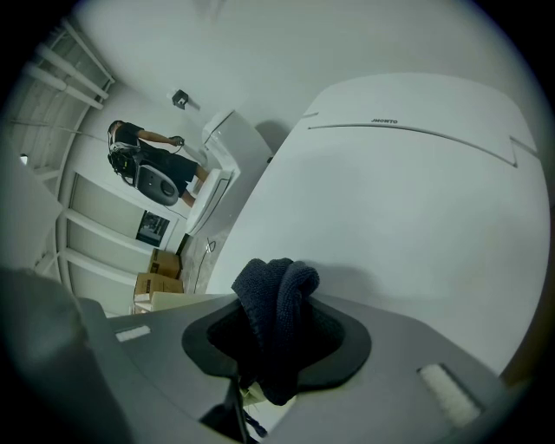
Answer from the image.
I want to know how far the spot at [250, 207] is from the camera. Answer in inches.
The depth is 9.4 inches.
Does the spot at [293, 225] appear closer to the camera than the spot at [258, 334] in this picture?
no
If I'm looking through this camera, how far away is the spot at [373, 142], in inches?
Somewhere near 4.6 inches.
How much distance lies between the spot at [293, 225] and the spot at [351, 124], point to point, in inches?
My estimate is 6.7 inches.
The spot at [303, 226] or the spot at [343, 241], farther from camera?
The spot at [303, 226] sits farther back.
How far off is the spot at [351, 124] from whoever took this picture, in inches?
That's 5.7 inches.
